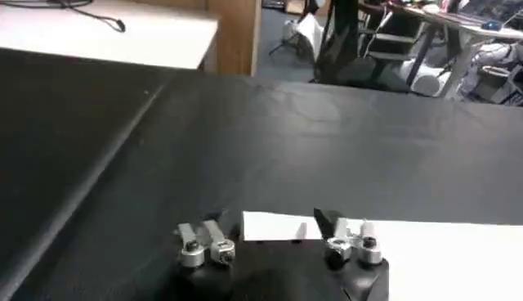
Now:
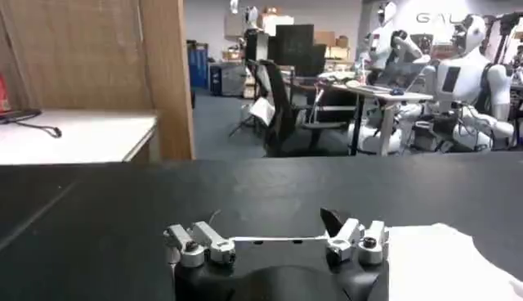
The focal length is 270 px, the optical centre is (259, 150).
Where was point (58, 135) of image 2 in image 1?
[122, 29]
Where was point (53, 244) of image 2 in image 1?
[163, 158]
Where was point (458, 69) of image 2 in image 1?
out of view
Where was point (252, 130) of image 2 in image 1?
[295, 51]
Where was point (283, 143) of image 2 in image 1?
[339, 70]
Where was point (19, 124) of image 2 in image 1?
[75, 11]
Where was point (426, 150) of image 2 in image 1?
[486, 100]
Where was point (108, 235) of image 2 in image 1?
[218, 158]
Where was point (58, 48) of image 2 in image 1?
out of view
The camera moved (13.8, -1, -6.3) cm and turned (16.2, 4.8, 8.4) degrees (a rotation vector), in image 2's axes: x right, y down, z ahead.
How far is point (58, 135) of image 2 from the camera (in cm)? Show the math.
In image 1: (122, 29)
Lens distortion: small
Without the rotation = (122, 29) rotated by (-16.2, -4.8, -8.4) degrees = (93, 130)
Shift in x = 93 - 58 = 35 px
Pixels from centre = 93 - 259 = -166 px
Depth = (focal length * move right - pixels from centre * move ahead) / shift = (270 * 13.8 - (-166) * (-6.3)) / 35 = (3726 - 1045.8) / 35 = 2680.2 / 35 = 76.6 cm
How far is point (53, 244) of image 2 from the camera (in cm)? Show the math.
In image 1: (163, 158)
Lens distortion: small
Without the rotation = (163, 158) rotated by (-16.2, -4.8, -8.4) degrees = (138, 256)
Shift in x = 138 - 53 = 85 px
Pixels from centre = 138 - 259 = -121 px
Depth = (focal length * move right - pixels from centre * move ahead) / shift = (270 * 13.8 - (-121) * (-6.3)) / 85 = (3726 - 762.3) / 85 = 2963.7 / 85 = 34.9 cm
